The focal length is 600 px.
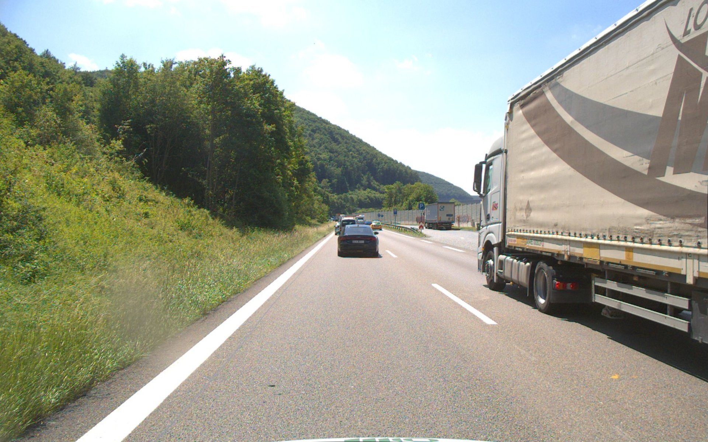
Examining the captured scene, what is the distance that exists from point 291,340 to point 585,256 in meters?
4.45

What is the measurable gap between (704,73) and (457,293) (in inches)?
315

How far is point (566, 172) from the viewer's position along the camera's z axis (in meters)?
9.51

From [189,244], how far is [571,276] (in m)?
15.5

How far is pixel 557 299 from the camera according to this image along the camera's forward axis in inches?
401

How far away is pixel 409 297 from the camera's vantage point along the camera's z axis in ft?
40.5

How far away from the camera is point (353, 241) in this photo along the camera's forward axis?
26.0 meters

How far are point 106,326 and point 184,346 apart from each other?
38.5 inches

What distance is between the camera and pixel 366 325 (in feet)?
29.1

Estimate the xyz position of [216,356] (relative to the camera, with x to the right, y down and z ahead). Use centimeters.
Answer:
(-165, 152, 683)

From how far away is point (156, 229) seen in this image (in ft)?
72.0

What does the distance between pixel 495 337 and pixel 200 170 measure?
4192cm

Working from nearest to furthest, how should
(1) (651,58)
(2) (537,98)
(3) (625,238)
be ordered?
(1) (651,58) < (3) (625,238) < (2) (537,98)

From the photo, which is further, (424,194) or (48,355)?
(424,194)

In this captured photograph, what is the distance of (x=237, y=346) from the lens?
24.3ft

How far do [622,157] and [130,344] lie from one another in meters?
6.40

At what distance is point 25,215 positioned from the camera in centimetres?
1309

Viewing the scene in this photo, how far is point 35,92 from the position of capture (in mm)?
36568

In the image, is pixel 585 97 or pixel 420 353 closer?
pixel 420 353

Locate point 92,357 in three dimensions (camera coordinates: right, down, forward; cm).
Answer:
(-251, 126, 559)

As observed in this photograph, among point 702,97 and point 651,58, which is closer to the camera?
point 702,97

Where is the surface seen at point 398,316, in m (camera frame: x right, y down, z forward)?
(0.65, 1.56, 9.88)

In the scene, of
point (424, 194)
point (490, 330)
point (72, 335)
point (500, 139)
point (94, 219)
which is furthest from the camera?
point (424, 194)
